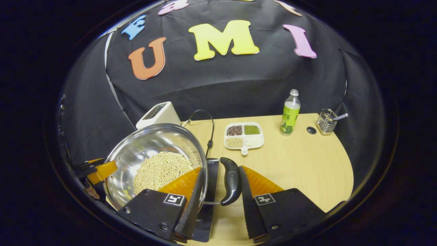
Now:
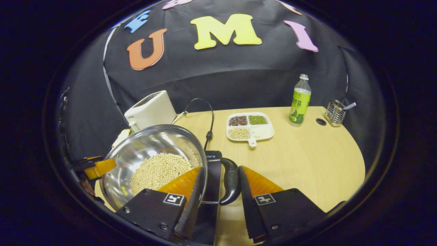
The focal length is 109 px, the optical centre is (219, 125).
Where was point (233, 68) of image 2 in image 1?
[231, 79]
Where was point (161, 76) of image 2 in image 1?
[165, 86]
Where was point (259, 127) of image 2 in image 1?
[252, 136]
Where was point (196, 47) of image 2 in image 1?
[195, 58]
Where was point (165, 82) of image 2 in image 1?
[169, 92]
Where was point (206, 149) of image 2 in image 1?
[207, 155]
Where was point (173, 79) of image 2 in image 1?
[176, 89]
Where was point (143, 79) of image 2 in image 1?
[147, 88]
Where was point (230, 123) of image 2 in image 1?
[227, 133]
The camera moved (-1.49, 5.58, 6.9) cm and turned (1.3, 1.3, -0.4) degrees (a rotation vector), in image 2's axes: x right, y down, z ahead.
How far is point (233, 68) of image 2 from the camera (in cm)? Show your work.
Same point in image 1: (231, 79)
Lens distortion: too large to triangulate
Estimated depth ≈ 47.9 cm
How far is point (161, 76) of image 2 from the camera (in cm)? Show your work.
Same point in image 1: (165, 86)
Lens distortion: too large to triangulate
Estimated depth ≈ 50.5 cm
